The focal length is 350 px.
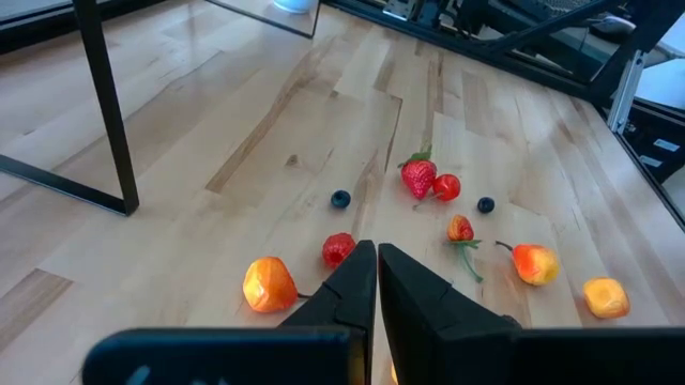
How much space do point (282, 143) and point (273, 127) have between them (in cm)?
2.5

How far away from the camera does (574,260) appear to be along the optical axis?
12.75 inches

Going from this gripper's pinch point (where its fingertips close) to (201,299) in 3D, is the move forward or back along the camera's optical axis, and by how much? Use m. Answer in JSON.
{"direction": "forward", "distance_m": 0.097}

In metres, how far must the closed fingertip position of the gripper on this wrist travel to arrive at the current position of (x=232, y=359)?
0.08

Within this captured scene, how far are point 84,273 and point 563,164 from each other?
50.5 cm

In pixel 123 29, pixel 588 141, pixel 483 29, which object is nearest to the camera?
pixel 123 29

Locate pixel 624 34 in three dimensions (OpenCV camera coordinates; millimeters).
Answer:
(518, -299, 636)

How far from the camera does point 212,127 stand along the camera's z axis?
31.7cm

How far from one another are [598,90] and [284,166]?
66.8 cm

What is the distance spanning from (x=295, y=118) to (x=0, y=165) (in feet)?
0.76

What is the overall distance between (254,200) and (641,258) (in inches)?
15.35

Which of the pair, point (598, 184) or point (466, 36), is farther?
point (466, 36)

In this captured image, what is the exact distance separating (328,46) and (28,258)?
421mm

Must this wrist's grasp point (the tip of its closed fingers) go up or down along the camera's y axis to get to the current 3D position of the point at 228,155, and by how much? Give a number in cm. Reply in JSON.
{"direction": "up", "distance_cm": 5.4}

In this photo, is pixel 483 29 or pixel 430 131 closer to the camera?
pixel 430 131

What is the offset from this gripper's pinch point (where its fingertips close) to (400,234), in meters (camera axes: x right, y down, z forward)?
(0.036, 0.013, 0.180)

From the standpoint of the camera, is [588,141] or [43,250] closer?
[43,250]

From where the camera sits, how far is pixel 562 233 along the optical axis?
348mm

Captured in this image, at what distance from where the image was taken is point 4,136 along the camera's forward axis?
0.26 meters

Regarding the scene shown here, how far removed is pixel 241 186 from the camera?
0.914 feet

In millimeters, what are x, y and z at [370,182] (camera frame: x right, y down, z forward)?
(24, -13, 326)

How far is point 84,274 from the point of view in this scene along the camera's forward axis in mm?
199

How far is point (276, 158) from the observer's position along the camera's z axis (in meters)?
0.31

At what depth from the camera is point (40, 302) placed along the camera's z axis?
184 millimetres

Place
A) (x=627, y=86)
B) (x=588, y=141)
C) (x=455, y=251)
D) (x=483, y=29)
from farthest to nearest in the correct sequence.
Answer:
(x=483, y=29)
(x=627, y=86)
(x=588, y=141)
(x=455, y=251)

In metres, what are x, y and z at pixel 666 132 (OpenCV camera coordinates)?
(0.594, -0.118, 0.635)

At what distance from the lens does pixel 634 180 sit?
0.46 meters
